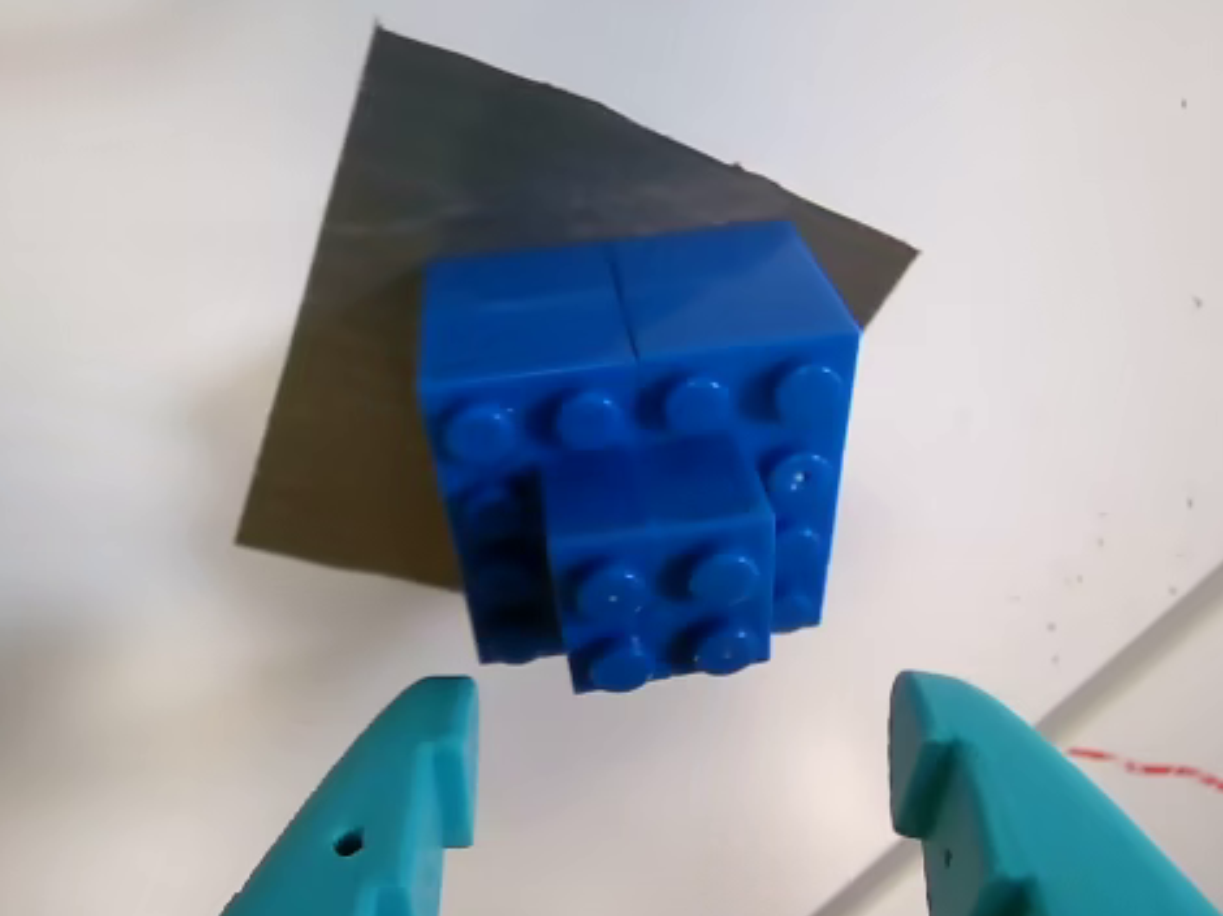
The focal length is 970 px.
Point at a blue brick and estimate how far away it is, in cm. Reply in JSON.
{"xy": [662, 524], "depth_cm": 6.0}
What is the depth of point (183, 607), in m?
0.103
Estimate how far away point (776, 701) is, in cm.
11.9
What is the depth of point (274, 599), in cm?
10.3
